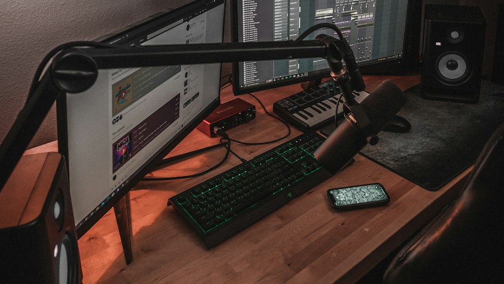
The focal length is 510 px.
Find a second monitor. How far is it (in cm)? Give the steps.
Location: (330, 0)
Endpoints: (232, 30), (420, 5)
Size in pixels = sqrt((420 - 232)^2 + (30 - 5)^2) = 190 px
Real size: about 54.8 cm
Depth = focal length * real size / size in pixels = 510 * 54.8 / 190 = 147.1 cm
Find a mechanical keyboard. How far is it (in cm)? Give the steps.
Location: (252, 188)
Endpoints: (189, 223), (323, 140)
Size in pixels = sqrt((323 - 189)^2 + (223 - 140)^2) = 158 px
Real size: about 35.1 cm
Depth = focal length * real size / size in pixels = 510 * 35.1 / 158 = 113.3 cm
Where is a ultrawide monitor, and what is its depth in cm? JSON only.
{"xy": [137, 108], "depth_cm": 101.4}
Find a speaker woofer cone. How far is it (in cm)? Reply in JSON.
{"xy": [66, 270], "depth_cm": 85.5}
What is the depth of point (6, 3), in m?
1.220
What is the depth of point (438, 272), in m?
0.794
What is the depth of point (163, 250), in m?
1.029
